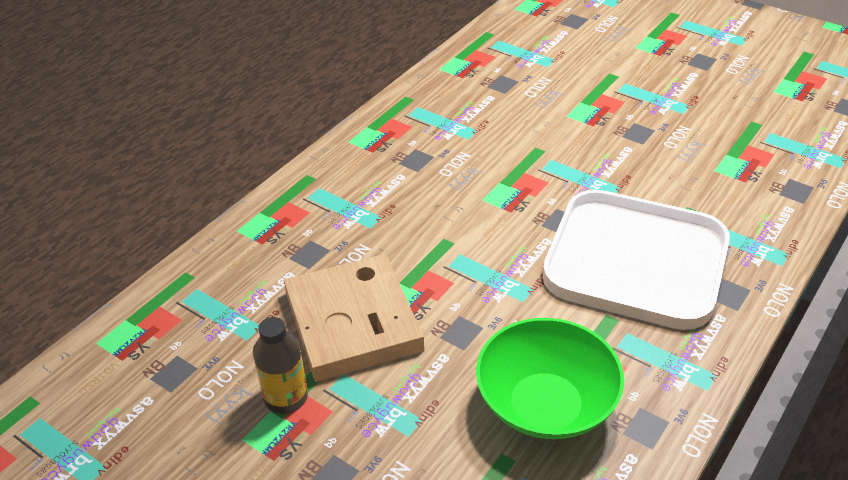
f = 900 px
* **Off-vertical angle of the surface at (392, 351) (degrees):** 1
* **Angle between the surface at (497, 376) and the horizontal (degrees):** 48
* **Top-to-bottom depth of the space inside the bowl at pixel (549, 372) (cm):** 5.4
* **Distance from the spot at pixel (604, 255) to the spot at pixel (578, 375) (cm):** 23.0
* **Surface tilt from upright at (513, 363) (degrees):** 44
